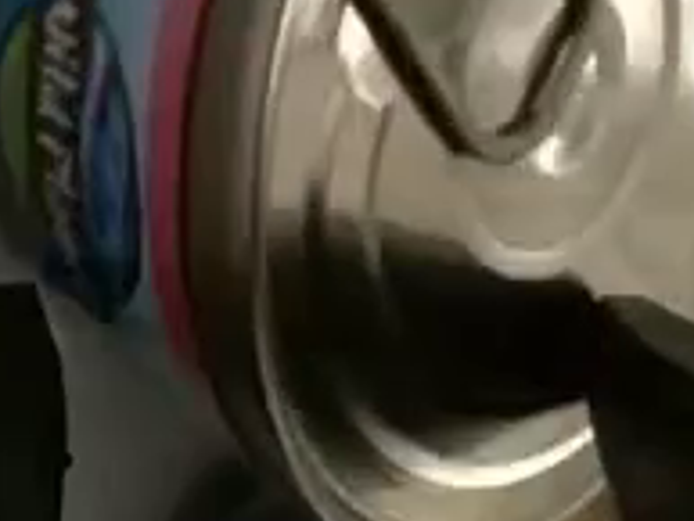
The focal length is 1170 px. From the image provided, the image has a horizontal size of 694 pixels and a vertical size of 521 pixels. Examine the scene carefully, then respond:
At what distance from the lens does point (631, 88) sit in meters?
0.101

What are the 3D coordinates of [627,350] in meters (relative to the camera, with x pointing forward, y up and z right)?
(0.097, -0.007, 0.022)

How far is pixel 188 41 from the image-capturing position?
8.0 centimetres

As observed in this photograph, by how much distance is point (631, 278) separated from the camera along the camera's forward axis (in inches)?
4.30

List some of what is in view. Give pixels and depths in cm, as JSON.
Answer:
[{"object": "gold-topped tin", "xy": [501, 62], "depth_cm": 8.9}]

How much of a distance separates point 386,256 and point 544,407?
0.087 ft

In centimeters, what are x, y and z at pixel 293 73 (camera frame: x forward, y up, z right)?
(7.7, 1.3, -0.4)

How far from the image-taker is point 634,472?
9.7 cm

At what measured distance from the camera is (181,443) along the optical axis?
0.428 feet

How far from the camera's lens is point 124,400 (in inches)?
4.77

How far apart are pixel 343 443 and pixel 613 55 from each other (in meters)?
0.039

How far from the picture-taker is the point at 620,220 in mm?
106

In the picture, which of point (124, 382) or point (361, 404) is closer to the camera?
point (361, 404)

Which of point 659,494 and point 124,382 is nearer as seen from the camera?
point 659,494

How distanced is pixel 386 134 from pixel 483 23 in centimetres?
1.1

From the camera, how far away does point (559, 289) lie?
102mm

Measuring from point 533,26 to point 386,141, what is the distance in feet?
0.053
